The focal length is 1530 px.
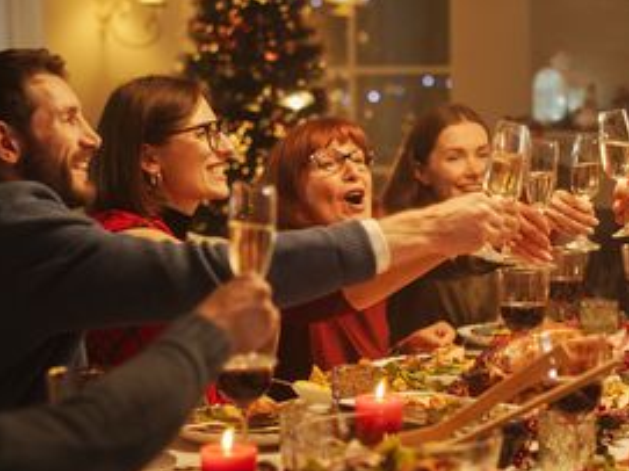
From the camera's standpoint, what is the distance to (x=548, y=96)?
7.36 m

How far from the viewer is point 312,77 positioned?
716cm

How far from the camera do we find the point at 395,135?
7841 millimetres

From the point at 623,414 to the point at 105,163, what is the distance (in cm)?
128

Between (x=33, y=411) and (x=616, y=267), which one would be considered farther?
(x=616, y=267)

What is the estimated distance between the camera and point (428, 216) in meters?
2.58

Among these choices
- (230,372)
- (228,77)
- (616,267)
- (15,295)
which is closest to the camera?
(230,372)

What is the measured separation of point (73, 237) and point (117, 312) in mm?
134

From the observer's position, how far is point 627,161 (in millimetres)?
2885

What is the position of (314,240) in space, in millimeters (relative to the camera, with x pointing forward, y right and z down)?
(2414, 0, 7)

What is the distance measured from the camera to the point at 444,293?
4.25 meters

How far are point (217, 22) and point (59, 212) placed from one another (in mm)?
4680

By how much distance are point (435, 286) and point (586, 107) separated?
3.23m

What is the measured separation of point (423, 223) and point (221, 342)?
96 centimetres

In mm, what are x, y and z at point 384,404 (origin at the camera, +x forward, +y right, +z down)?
(2232, 101, 247)

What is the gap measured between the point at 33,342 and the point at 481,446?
0.91 meters

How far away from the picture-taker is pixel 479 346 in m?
3.64

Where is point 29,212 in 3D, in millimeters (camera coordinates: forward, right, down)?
(2479, -448, -36)

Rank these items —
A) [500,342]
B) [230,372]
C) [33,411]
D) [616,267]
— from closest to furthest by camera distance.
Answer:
[33,411]
[230,372]
[500,342]
[616,267]

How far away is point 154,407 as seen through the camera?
1546mm

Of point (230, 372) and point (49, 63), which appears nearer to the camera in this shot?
point (230, 372)

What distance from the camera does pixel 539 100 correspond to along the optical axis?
24.2ft
